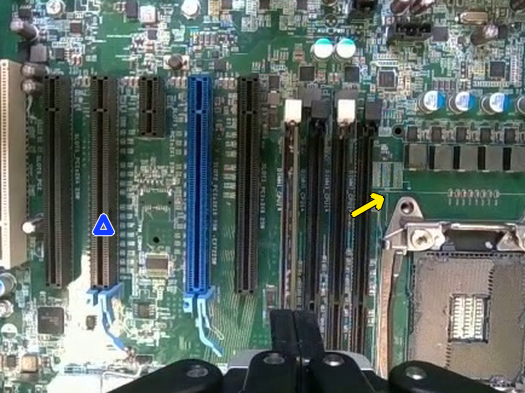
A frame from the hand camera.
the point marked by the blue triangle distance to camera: 19.9 cm
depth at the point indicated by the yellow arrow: 20.3 cm
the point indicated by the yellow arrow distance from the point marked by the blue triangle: 11.8 cm
